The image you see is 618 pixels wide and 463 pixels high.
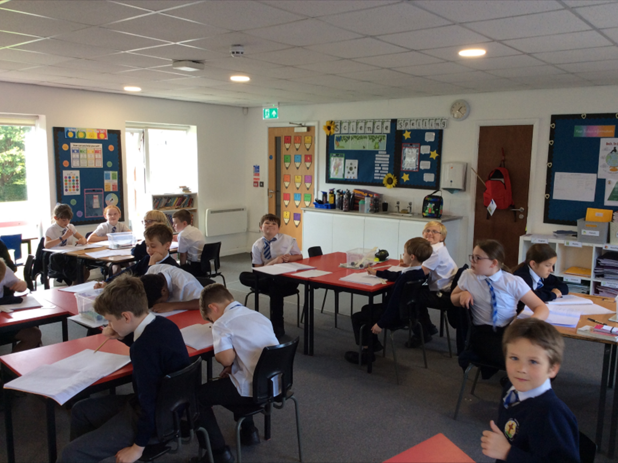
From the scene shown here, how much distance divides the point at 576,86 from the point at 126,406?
581cm

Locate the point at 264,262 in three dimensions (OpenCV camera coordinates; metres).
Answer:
(-0.45, 0.31, 5.04)

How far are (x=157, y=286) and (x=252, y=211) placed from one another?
20.6 ft

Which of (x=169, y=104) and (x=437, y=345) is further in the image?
(x=169, y=104)

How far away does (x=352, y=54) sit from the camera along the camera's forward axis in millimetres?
4226

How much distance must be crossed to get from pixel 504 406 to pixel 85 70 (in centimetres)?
523

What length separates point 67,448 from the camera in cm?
209

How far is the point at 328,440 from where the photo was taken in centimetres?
303

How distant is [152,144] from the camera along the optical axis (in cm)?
813

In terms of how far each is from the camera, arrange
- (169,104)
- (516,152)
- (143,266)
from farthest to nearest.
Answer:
(169,104), (516,152), (143,266)

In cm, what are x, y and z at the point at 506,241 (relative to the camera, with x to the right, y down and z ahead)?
(260, 13, 655)

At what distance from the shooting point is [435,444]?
1.65 metres

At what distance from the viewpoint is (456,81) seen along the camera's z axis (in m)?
5.62

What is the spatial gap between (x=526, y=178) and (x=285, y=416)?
460cm

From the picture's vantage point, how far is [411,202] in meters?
7.33

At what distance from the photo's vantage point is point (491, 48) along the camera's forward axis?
390 centimetres

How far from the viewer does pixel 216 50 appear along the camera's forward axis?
417cm

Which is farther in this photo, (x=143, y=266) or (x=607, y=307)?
(x=143, y=266)

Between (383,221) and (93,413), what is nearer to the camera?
(93,413)

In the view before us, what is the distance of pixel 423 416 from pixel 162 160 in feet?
21.1

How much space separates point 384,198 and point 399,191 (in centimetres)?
28

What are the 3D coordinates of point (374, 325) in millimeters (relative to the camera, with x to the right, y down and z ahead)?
(503, 720, 3816)

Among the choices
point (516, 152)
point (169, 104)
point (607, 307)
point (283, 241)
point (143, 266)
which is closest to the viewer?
point (607, 307)
